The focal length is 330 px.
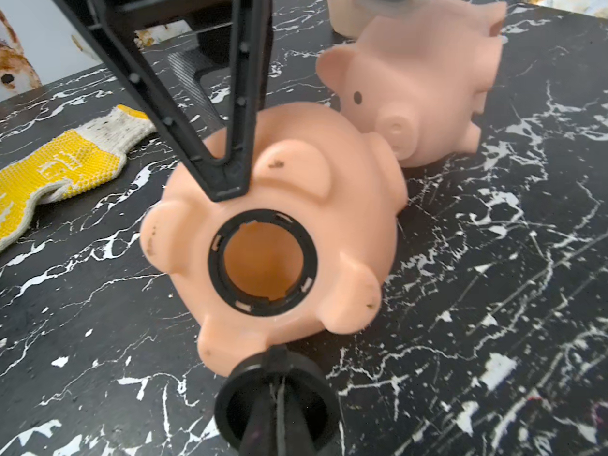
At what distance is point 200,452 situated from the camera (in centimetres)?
15.4

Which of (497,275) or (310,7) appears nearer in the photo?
(497,275)

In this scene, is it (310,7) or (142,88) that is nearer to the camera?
(142,88)

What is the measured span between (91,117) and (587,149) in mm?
488

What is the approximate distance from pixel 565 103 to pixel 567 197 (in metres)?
0.117

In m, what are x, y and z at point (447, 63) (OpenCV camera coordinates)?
(0.084, -0.091, 0.197)

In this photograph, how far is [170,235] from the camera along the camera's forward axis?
0.118 meters

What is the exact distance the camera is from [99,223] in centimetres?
25.4

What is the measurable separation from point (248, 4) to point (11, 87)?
0.610 metres

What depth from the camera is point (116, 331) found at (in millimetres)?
195

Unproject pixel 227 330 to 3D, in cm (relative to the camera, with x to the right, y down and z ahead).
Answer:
(-3.3, 4.0, 13.6)

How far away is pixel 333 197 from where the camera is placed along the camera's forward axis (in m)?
0.124

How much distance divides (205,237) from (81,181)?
9.01 inches

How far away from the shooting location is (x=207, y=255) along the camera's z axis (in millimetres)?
123

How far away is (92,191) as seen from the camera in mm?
279

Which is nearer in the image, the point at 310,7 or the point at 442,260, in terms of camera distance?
the point at 442,260

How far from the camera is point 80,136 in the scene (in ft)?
1.067

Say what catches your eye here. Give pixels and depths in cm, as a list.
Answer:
- piggy bank (356, 203): 12.9 cm
